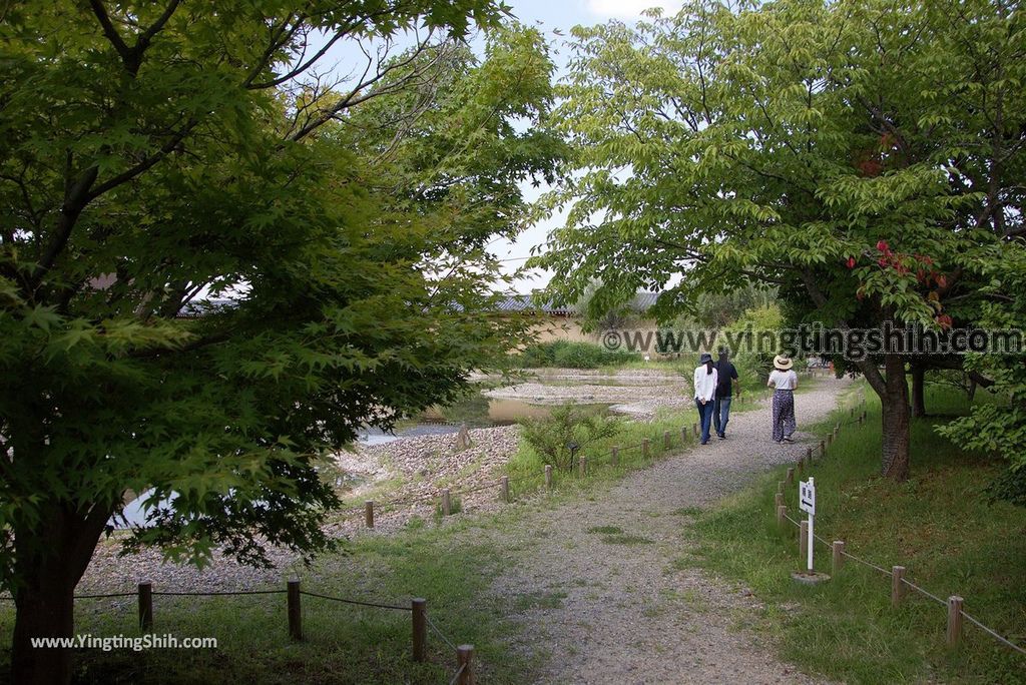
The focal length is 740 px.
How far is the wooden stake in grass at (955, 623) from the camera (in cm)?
547.7
